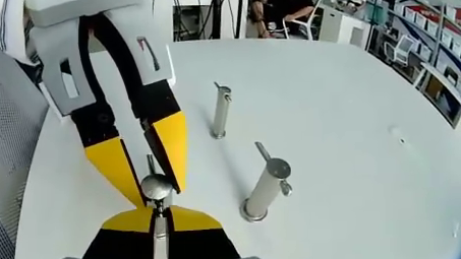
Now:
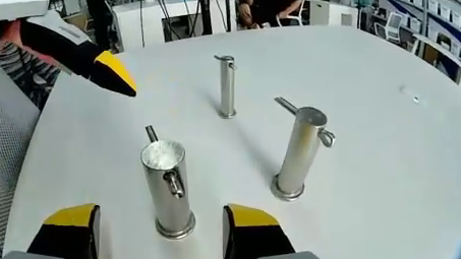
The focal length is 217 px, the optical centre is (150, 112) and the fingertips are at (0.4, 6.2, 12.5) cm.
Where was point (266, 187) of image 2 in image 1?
[235, 206]
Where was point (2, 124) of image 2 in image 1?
[6, 104]
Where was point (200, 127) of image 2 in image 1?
[192, 143]
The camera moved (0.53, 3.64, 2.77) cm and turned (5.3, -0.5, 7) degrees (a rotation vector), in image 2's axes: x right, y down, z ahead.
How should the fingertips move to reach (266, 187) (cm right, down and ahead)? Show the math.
Match in image 1: (235, 206)
Lens distortion: too large to triangulate
Estimated depth ~ 13.4 cm
Right of the camera ~ 8.3 cm
Down from the camera ~ 5.4 cm
From the fingertips = (right, down, depth) - fingertips = (8.3, 5.4, 13.4) - (0.4, 6.2, 12.5) = (7.9, -0.8, 0.9) cm
Would the fingertips close on that exact spot? no
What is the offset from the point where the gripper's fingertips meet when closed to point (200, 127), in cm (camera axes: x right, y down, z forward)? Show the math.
Match in image 1: (192, 143)
Lens distortion: small
Corrected for the turn = (192, 143) rotated by (-5.3, 0.5, -7) degrees = (199, 158)
Parallax in y = 158 - 127 = 31 px
Pixels from centre = 158 - 112 = 46 px
Depth = (focal length * move down - pixels from centre * move ahead) / parallax = (217 * 3.64 - 46 * 2.77) / 31 = (789.88 - 127.42) / 31 = 662.46 / 31 = 21.4 cm
Right of the camera ~ 5.1 cm
Down from the camera ~ 1.5 cm
From the fingertips = (right, down, depth) - fingertips = (5.1, 1.5, 21.4) - (0.4, 6.2, 12.5) = (4.7, -4.7, 8.9) cm
Would the fingertips close on that exact spot? no
